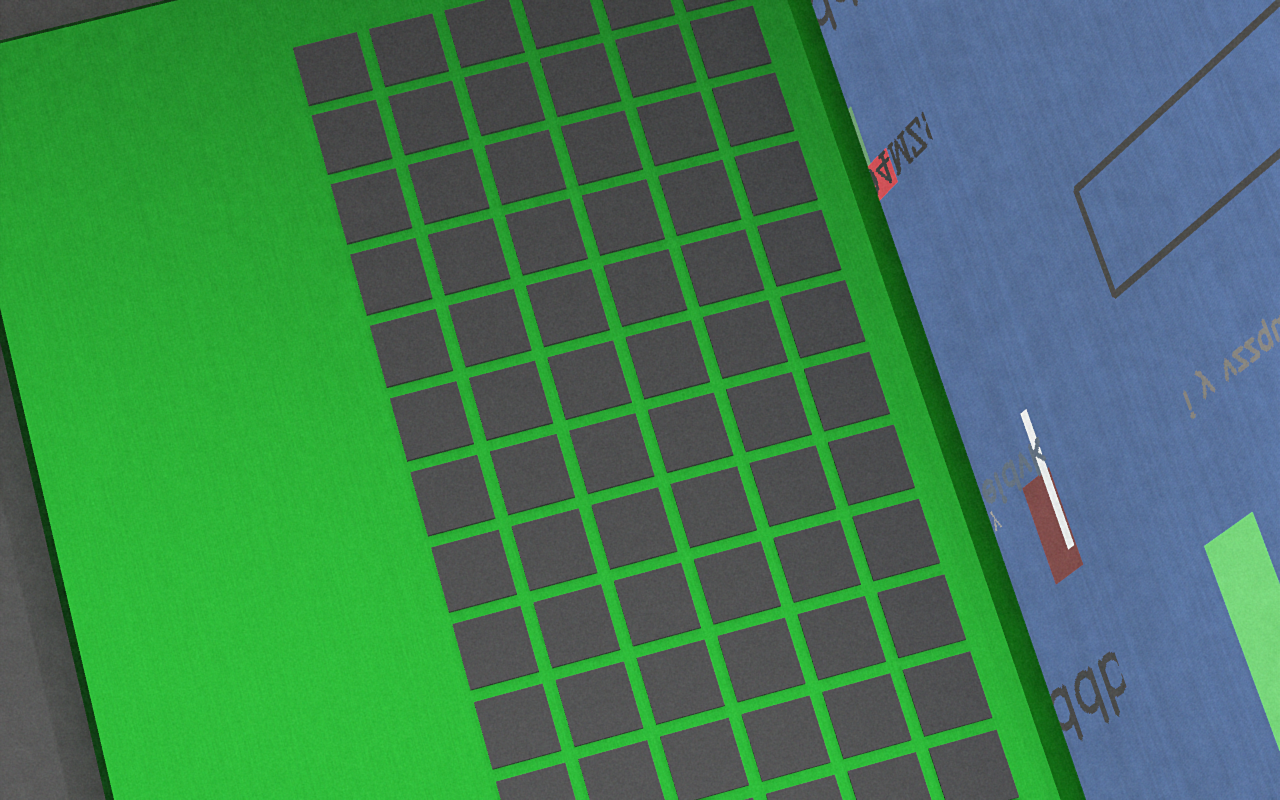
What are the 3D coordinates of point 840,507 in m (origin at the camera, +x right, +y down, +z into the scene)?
(0.046, 0.025, 0.733)

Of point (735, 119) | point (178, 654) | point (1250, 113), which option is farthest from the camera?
point (735, 119)

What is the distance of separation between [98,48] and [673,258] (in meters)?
0.15

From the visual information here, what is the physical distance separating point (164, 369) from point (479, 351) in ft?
0.24

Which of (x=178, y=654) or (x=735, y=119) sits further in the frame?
(x=735, y=119)

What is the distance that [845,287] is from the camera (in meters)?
0.75

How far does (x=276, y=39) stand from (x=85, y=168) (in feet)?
0.18

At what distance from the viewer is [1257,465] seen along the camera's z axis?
2.109ft

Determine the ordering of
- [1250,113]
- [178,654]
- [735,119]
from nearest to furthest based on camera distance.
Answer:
[1250,113] → [178,654] → [735,119]

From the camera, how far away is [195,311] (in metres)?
0.75

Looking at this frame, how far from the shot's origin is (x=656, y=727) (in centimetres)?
71.4

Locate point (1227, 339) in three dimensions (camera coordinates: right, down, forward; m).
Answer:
(0.120, -0.012, 0.648)

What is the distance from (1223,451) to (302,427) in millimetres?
216

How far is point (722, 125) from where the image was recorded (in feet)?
2.52

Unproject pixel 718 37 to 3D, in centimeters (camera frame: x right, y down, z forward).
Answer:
(1.9, -8.8, 77.6)

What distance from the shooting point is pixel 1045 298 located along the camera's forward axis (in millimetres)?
699

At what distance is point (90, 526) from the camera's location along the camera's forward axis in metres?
0.73

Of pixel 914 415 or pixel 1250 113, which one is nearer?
pixel 1250 113

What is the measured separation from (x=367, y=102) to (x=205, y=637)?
138 millimetres

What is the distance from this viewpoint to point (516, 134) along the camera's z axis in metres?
0.77

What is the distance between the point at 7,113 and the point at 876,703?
9.94 inches

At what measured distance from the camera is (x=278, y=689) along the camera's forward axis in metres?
0.72
